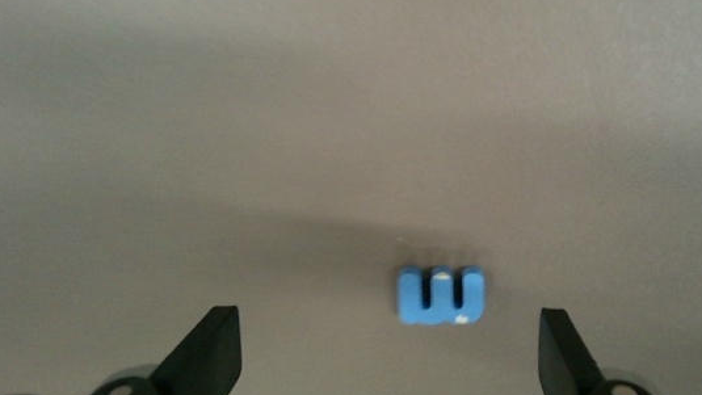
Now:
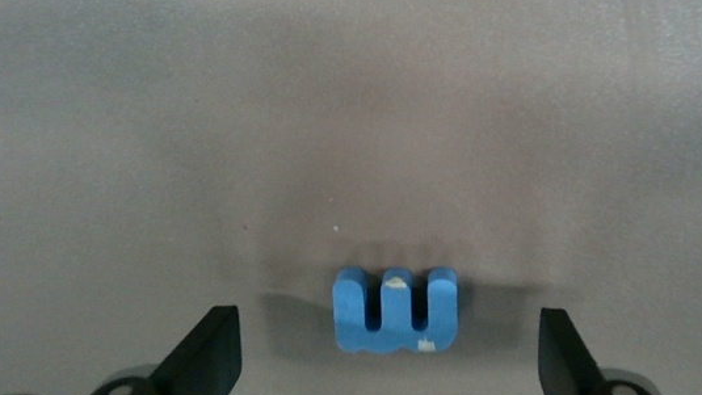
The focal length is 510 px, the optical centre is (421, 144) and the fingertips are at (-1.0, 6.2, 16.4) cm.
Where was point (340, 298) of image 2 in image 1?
[403, 286]
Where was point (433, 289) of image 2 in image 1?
[467, 280]
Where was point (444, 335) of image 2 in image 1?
[474, 312]
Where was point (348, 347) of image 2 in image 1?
[406, 320]
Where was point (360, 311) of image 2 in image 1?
[416, 295]
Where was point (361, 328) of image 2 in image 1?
[417, 307]
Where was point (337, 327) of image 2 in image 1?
[400, 306]
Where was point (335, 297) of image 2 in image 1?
[399, 285]
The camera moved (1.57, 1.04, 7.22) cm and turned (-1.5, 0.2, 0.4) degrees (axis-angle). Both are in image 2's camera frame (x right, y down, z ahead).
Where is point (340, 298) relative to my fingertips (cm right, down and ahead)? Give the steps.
In image 1: (403, 286)
Lens distortion: small
Without the rotation = (403, 286) rotated by (1.5, -0.2, -0.4) degrees = (402, 272)
Parallax in x = 402 - 340 = 62 px
Pixels from centre = 402 - 421 = -19 px
Depth = (focal length * move right - pixels from centre * move ahead) / parallax = (510 * 1.57 - (-19) * 7.22) / 62 = (800.7 - (-137.18)) / 62 = 937.88 / 62 = 15.1 cm
Right of the camera = (x - centre x) * depth / focal length = (340 - 421) * 15.1 / 510 = -2.4 cm
Down from the camera = (y - centre y) * depth / focal length = (298 - 144) * 15.1 / 510 = 4.6 cm
Offset = (right, down, depth) - fingertips = (-2.4, 4.6, 15.1) - (-1.0, 6.2, 16.4) = (-1.4, -1.6, -1.3) cm
If I closed now, would that point be between the fingertips? maybe
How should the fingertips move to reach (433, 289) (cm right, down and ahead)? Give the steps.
In image 1: (467, 280)
Lens distortion: small
Without the rotation = (467, 280) rotated by (1.5, -0.2, -0.4) degrees = (466, 265)
Parallax in x = 466 - 433 = 33 px
Pixels from centre = 466 - 421 = 45 px
Depth = (focal length * move right - pixels from centre * move ahead) / parallax = (510 * 1.57 - 45 * 7.22) / 33 = (800.7 - 324.9) / 33 = 475.8 / 33 = 14.4 cm
Right of the camera = (x - centre x) * depth / focal length = (433 - 421) * 14.4 / 510 = 0.3 cm
Down from the camera = (y - centre y) * depth / focal length = (289 - 144) * 14.4 / 510 = 4.1 cm
Offset = (right, down, depth) - fingertips = (0.3, 4.1, 14.4) - (-1.0, 6.2, 16.4) = (1.3, -2.1, -2.0) cm
If I closed now, would that point be between the fingertips? no
